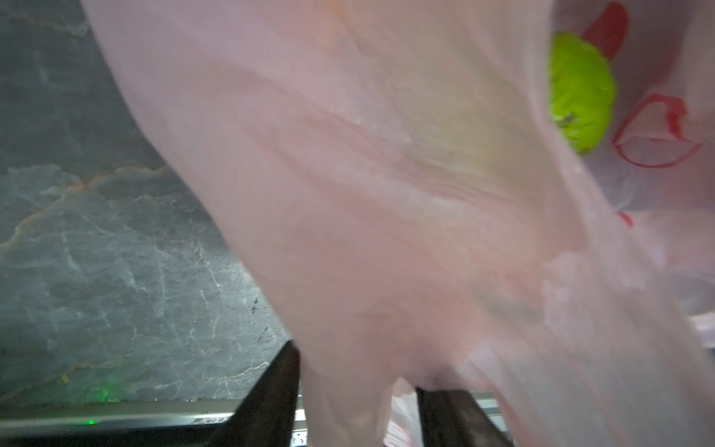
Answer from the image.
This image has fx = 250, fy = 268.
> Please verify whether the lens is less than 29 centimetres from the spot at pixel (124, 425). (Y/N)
Y.
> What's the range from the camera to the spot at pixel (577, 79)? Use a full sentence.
Measured from the camera, the spot at pixel (577, 79) is 10.4 centimetres away.
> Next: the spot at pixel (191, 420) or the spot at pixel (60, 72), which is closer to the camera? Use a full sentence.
The spot at pixel (191, 420) and the spot at pixel (60, 72) differ in depth, and the closer of them is the spot at pixel (60, 72).
